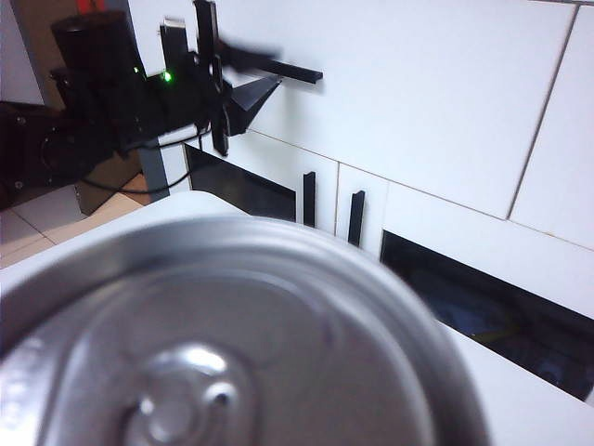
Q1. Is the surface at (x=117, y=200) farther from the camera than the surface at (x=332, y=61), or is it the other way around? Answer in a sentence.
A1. The surface at (x=117, y=200), it's more distant.

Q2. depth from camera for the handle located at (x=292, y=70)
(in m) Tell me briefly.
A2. Around 0.49 m.

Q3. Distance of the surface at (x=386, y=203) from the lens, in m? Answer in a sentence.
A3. I'd say 0.50 m.

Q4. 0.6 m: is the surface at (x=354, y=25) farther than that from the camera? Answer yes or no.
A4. no

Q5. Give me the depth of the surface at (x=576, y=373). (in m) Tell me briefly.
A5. Estimated at 0.44 m.

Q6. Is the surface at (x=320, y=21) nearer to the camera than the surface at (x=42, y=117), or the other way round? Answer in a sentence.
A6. The surface at (x=42, y=117) is the nearer one.

